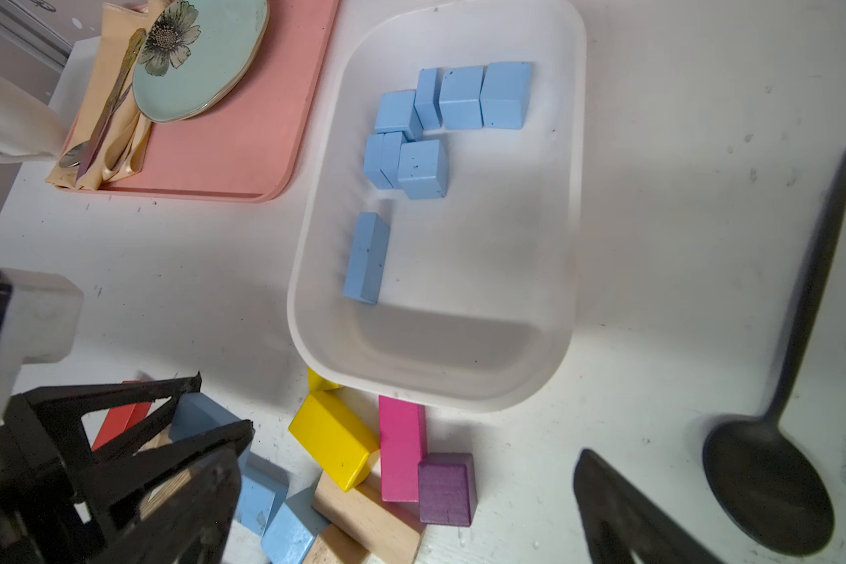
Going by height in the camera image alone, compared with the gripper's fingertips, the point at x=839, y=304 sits higher.
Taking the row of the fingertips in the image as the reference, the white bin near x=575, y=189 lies above it.
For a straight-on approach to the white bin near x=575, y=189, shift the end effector 8.5cm to the right and 4.9cm up.
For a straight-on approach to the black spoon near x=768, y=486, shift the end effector 17.1cm to the right and 6.7cm down.
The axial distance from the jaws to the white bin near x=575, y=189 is 11.0cm.
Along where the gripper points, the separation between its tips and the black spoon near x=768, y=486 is 3.9cm.
